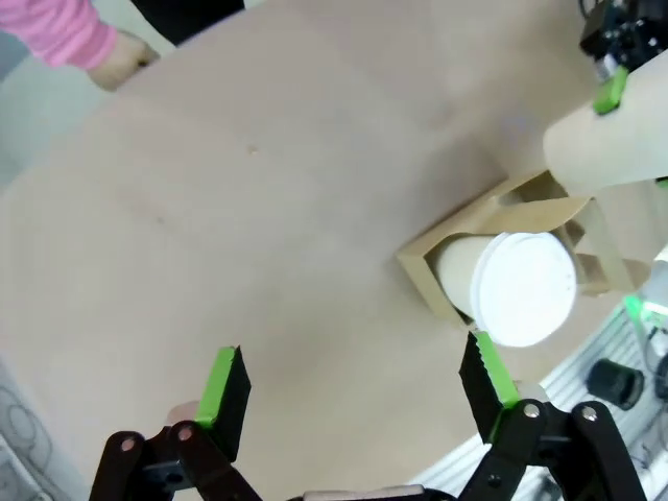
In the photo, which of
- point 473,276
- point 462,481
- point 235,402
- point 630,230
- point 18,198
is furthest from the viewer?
point 462,481

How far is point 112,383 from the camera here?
0.388 m

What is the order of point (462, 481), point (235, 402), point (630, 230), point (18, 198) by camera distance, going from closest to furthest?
point (235, 402) < point (18, 198) < point (630, 230) < point (462, 481)

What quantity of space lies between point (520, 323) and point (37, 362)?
0.553 metres

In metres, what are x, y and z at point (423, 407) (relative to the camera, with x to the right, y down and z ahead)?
(0.108, 0.183, 0.424)

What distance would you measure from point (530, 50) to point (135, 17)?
1.504m

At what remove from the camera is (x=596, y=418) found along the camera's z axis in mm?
81

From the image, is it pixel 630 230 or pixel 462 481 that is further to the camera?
pixel 462 481

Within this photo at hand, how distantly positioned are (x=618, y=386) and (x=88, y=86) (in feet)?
6.167

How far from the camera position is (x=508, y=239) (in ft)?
0.803

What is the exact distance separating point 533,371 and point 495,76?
391mm

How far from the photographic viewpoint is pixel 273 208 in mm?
403

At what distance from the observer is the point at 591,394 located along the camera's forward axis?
608 millimetres

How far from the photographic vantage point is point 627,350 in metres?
0.619

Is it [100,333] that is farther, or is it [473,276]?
[100,333]

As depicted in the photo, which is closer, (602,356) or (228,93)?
(228,93)

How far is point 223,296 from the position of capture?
400 millimetres

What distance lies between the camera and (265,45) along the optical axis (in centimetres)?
39.6

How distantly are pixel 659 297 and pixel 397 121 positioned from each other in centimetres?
72.5

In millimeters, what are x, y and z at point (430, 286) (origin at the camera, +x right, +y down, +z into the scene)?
(94, 30, 359)

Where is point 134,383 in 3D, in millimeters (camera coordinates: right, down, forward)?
(-239, 152, 391)

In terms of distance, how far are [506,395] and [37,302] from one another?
1.685 ft

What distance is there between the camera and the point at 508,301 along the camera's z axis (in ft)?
0.814
